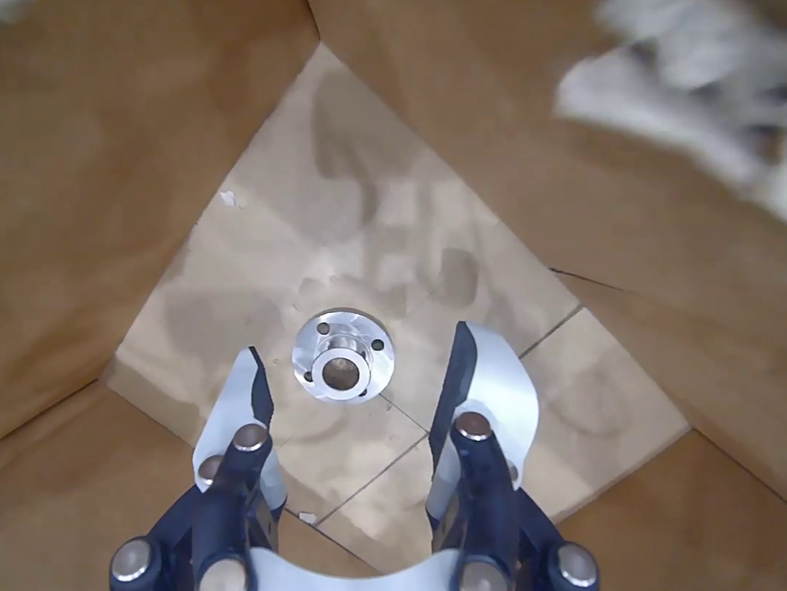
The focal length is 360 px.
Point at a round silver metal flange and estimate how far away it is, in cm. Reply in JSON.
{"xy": [343, 366], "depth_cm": 18.9}
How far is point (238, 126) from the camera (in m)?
0.15
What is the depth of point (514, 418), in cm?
8.8
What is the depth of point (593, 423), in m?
0.21
